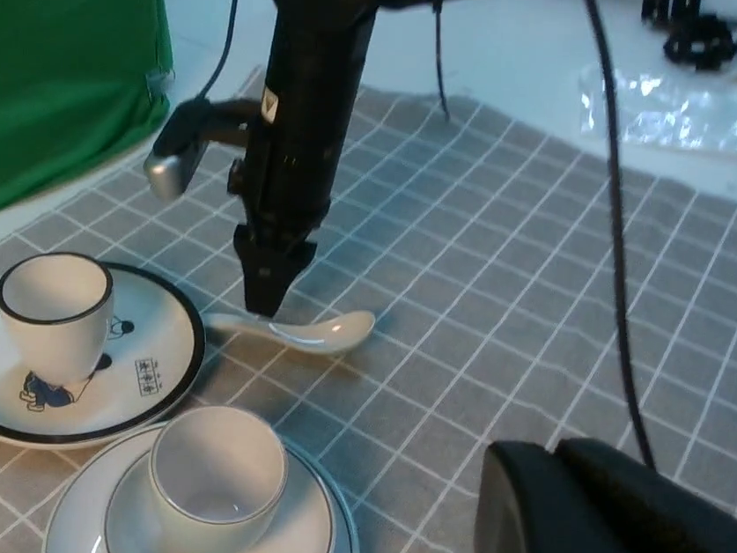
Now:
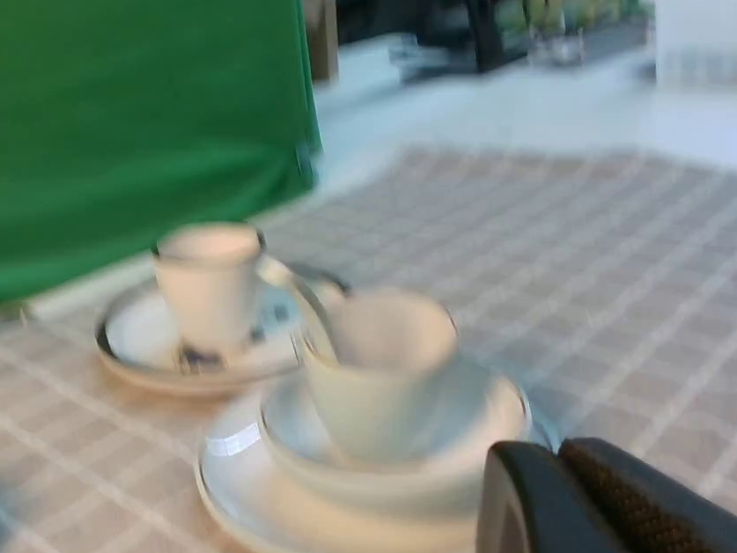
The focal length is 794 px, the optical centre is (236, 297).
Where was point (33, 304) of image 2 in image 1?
out of view
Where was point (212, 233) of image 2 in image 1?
[58, 266]
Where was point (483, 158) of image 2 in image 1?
hidden
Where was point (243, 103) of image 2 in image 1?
[91, 41]
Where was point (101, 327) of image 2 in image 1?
out of view
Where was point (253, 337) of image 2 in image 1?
[99, 365]
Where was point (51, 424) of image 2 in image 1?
out of view
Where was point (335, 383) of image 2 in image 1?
[172, 518]
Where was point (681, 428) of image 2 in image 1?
[460, 492]
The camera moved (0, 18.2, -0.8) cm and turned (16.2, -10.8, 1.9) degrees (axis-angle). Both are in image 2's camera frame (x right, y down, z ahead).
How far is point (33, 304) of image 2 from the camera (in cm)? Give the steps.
In image 1: out of view, so can't triangulate
Estimated depth ≈ 66.0 cm
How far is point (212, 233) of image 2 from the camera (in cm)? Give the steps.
In image 1: (58, 266)
Lens distortion: small
Corrected for the turn = (58, 266) rotated by (-16.2, 10.8, -1.9) degrees = (211, 497)
Disparity in y = 497 - 233 = 264 px
Pixels from centre = 497 - 297 = 200 px
Depth = (focal length × move down - pixels from centre × move ahead) / disparity = (794 × 18.2 - 200 × (-0.8)) / 264 = (14450.8 - (-160)) / 264 = 14610.8 / 264 = 55.3 cm
